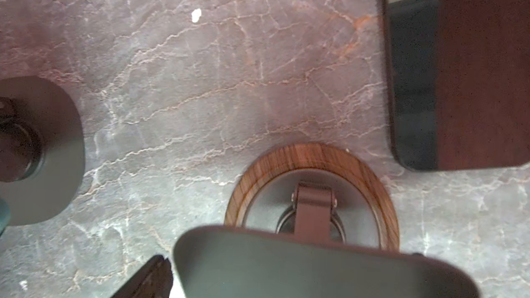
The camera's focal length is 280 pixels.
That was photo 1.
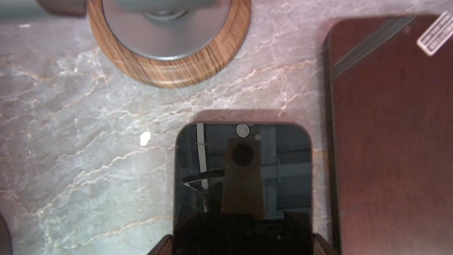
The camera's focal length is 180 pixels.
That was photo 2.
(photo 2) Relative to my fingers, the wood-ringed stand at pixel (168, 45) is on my left.
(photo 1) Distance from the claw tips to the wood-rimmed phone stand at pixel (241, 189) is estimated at 3 inches.
